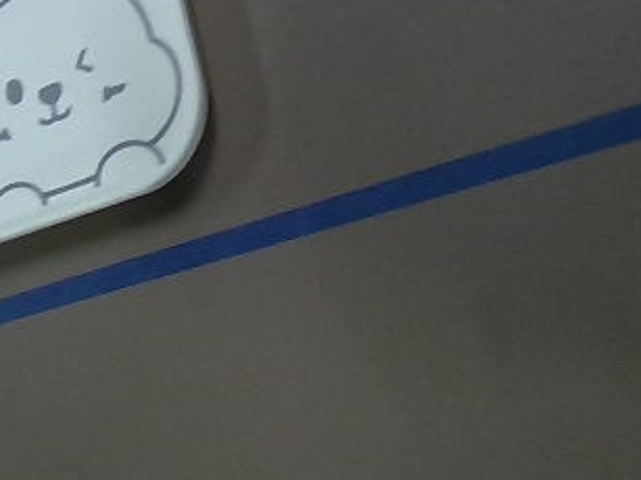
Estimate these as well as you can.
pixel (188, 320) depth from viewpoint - 35 cm
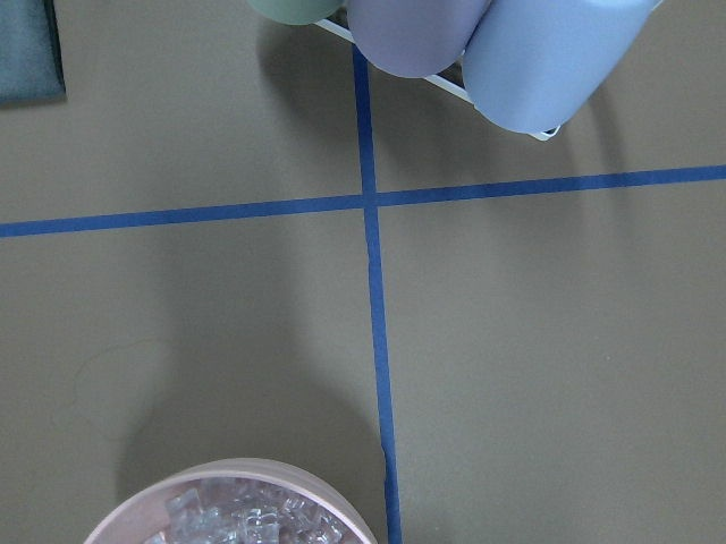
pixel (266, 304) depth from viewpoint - 38 cm
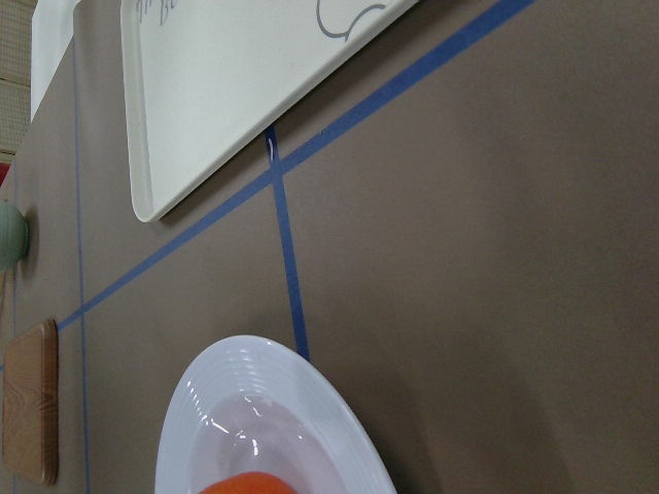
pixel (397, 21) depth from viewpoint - 23 cm
